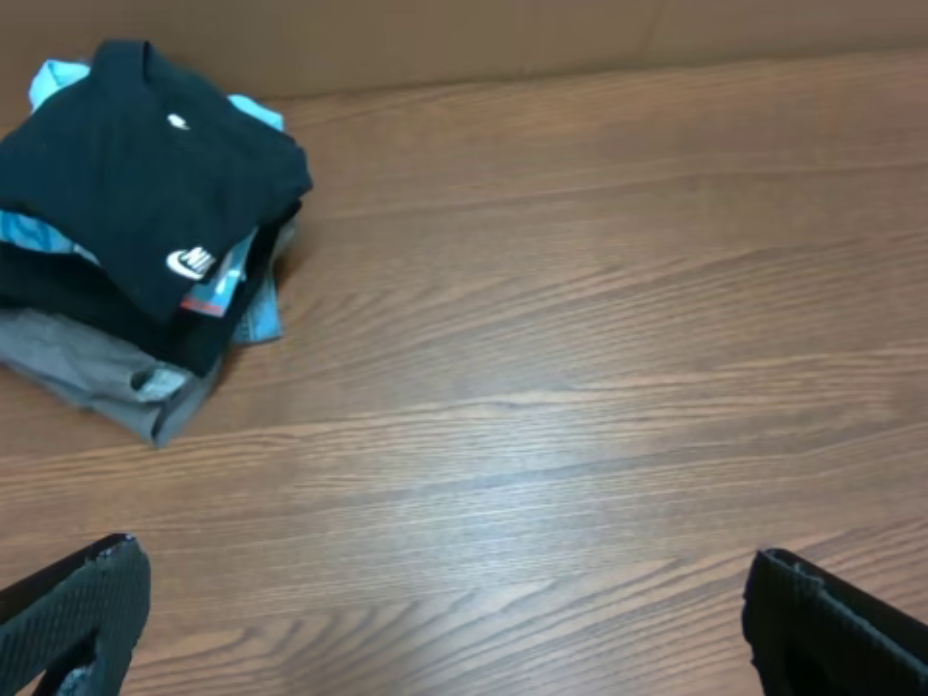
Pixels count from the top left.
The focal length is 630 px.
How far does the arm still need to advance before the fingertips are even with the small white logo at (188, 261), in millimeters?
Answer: The small white logo at (188, 261) is 343 millimeters ahead.
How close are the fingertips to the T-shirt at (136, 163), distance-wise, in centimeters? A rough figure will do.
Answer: Something like 42 centimeters.
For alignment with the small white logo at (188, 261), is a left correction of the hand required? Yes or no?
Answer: yes
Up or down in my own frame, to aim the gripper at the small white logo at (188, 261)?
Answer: To aim directly at the small white logo at (188, 261), the end effector must shift, in its own frame, down.
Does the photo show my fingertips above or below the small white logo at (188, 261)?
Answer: In the photo, the fingertips are below the small white logo at (188, 261).
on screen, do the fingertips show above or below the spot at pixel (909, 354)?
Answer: The fingertips appear below the spot at pixel (909, 354) in the picture.
